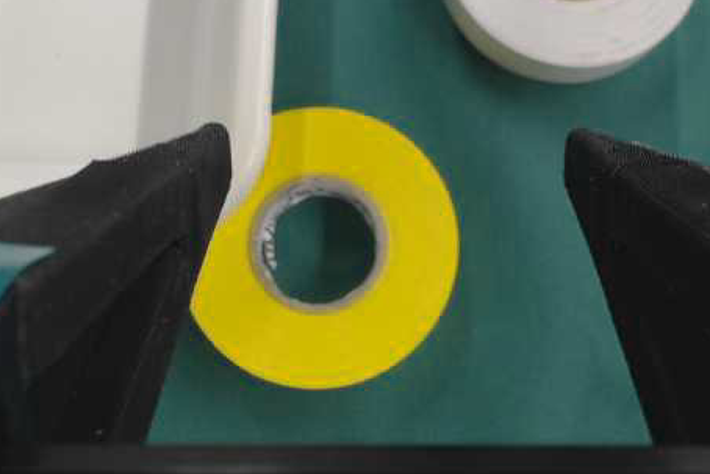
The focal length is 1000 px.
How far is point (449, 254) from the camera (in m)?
0.263
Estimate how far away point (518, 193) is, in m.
0.286
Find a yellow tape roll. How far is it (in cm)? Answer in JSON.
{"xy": [329, 150], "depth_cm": 26.8}
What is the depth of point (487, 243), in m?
0.282
